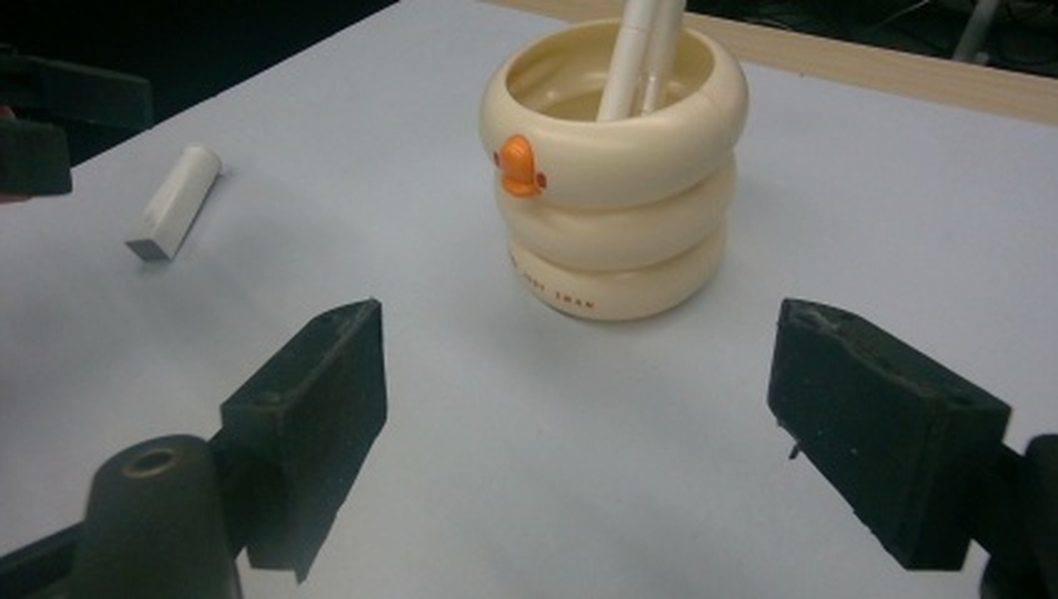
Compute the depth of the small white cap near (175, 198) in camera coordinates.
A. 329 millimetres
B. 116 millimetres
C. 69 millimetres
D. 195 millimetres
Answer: A
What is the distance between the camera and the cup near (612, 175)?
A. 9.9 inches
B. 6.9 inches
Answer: B
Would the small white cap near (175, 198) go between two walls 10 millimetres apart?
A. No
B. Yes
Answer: A
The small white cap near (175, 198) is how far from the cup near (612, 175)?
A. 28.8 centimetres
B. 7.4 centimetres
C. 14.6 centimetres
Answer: A
